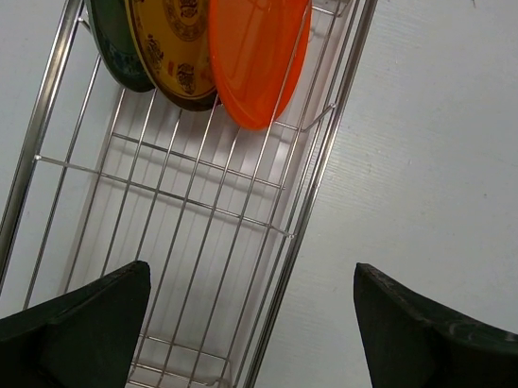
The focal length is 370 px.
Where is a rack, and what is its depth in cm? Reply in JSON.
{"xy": [189, 193], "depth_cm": 35.7}
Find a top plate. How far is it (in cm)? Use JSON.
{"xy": [168, 27], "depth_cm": 25.8}
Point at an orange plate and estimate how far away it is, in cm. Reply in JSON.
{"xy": [254, 32], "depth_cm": 33.8}
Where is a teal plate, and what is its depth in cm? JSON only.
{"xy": [110, 26], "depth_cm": 23.1}
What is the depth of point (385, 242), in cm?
38.3
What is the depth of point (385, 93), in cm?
37.4
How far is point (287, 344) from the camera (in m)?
0.383
